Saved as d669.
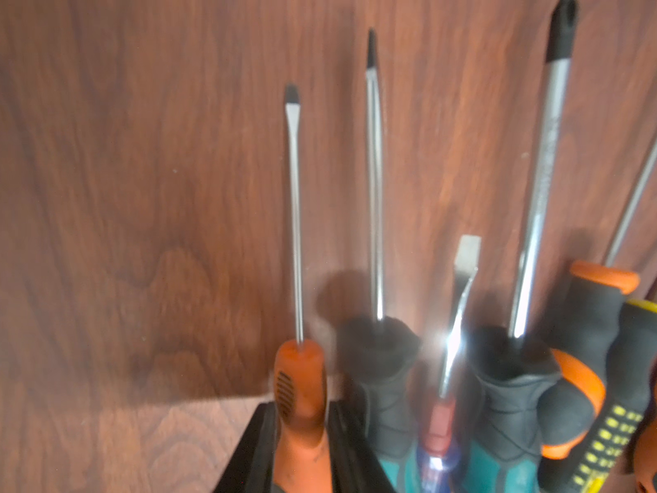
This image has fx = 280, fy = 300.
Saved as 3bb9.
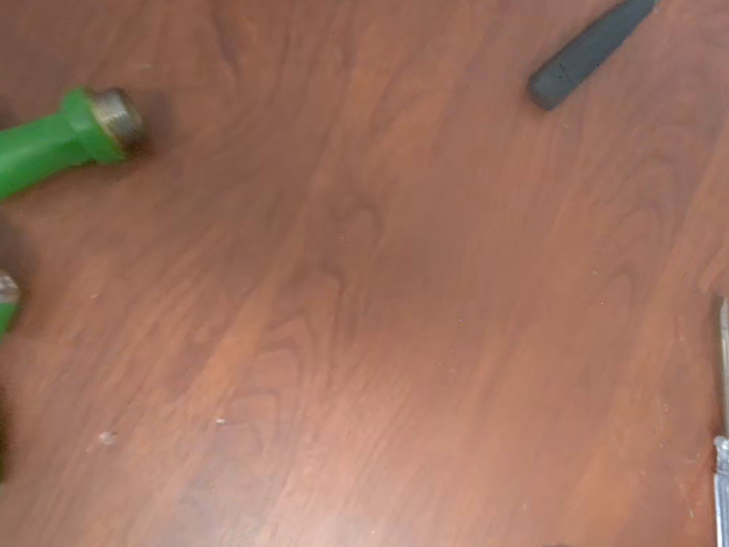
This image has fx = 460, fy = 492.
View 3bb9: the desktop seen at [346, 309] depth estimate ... 224 millimetres
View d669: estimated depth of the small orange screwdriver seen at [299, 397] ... 84 millimetres
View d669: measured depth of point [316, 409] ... 85 millimetres
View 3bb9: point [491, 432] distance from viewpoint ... 221 millimetres
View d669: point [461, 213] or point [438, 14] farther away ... point [461, 213]
